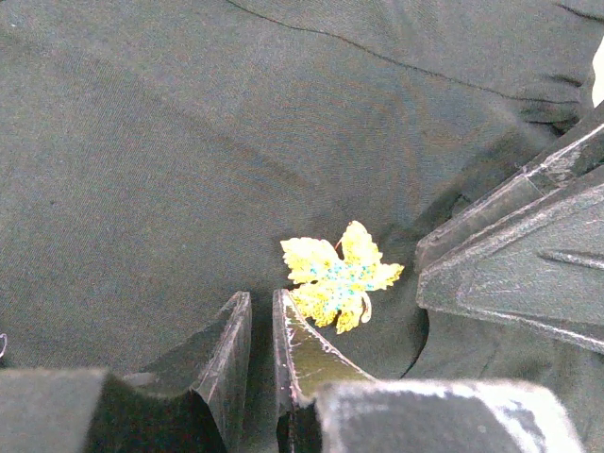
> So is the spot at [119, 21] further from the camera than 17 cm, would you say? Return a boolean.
False
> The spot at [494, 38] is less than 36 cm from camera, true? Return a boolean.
True
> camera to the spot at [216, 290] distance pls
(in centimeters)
13.9 cm
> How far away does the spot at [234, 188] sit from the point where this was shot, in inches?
5.6 in
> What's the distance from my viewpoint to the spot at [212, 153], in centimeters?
14.0 cm
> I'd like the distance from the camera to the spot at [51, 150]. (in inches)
4.9 in
